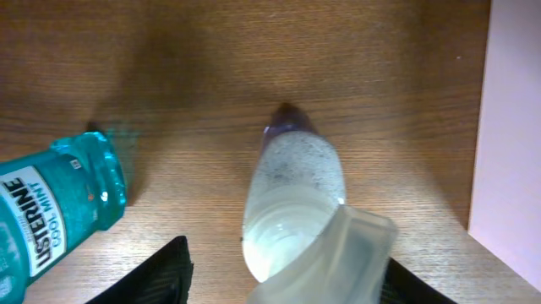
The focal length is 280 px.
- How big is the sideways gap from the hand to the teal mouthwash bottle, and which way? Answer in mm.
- 128 mm left
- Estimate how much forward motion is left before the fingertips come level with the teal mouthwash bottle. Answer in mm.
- 71 mm
